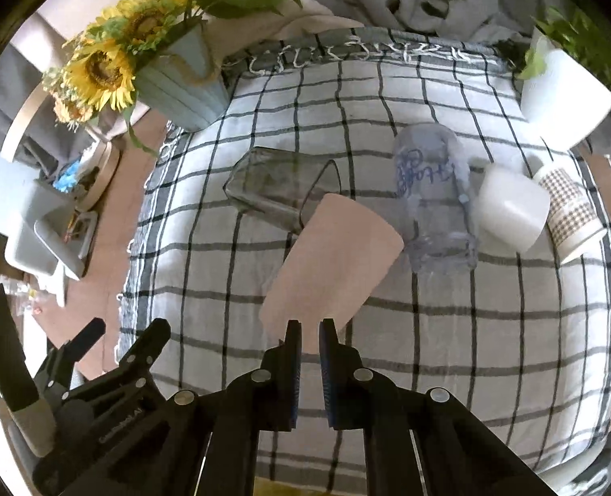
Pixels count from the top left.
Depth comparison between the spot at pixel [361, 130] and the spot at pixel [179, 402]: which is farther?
the spot at pixel [361, 130]
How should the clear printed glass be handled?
Grip it gently around its sides, as it could break if squeezed or dropped.
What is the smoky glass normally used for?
It is normally used for holding drinks.
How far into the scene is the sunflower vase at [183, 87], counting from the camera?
0.251 m
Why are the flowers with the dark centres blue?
They aren't blue; their petals are yellow.
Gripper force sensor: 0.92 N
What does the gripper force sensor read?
0.92 N
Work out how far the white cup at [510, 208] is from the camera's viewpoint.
0.143 m
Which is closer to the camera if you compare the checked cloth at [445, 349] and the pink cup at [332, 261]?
the pink cup
